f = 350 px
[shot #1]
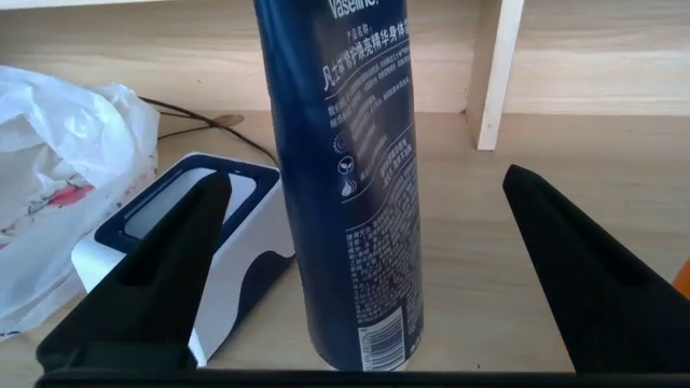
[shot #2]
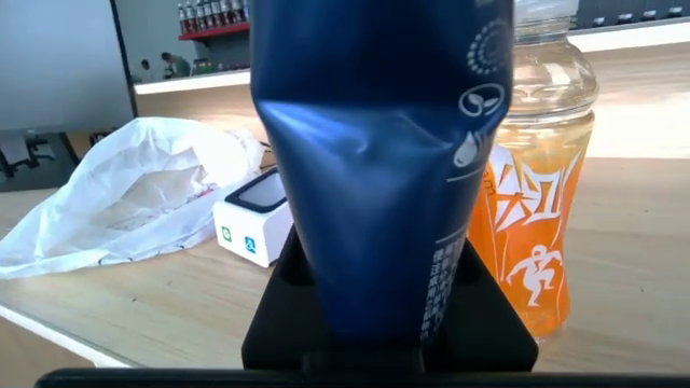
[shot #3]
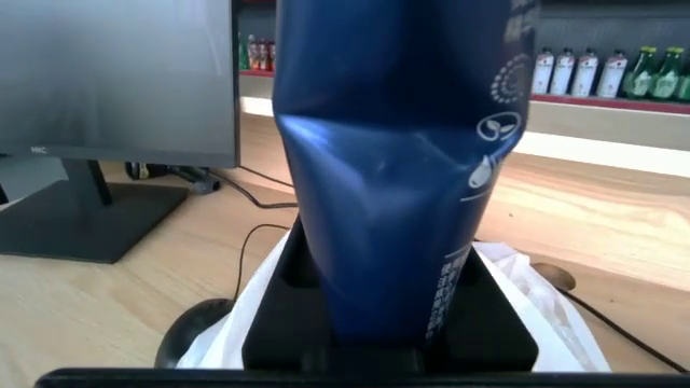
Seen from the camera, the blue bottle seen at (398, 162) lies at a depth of 0.048 m.
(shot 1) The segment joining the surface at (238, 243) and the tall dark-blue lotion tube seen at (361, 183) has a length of 0.094 m.
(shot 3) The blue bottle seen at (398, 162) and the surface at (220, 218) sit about 0.484 m from each other.
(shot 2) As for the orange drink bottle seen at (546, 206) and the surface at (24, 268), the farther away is the surface at (24, 268).
